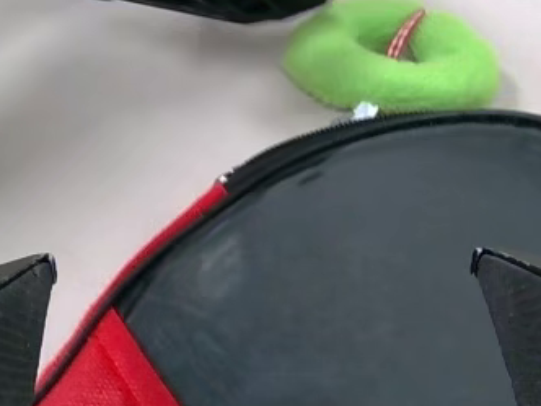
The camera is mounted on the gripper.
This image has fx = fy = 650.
In terms of distance from the camera, does the surface at (46, 405) exceed the surface at (25, 90)?

No.

In terms of distance from the camera, does the surface at (83, 243) exceed the surface at (165, 341)?

Yes.

In terms of distance from the camera, does the surface at (215, 380) exceed the surface at (382, 180)?

No.

Find the distance between the surface at (364, 379) and the camera. Answer in millimetres.

171 millimetres.

What's the length of the vector from the surface at (83, 243) to the surface at (165, 341)? Answer in millimetres.

69 millimetres.

What's the straight distance from the surface at (215, 380) over to the surface at (382, 180)? Answer in millimetres.

82 millimetres.

Roughly how far is the surface at (25, 90) from the surface at (46, 405) in the actual scene? Answer in millimetres.

165 millimetres.

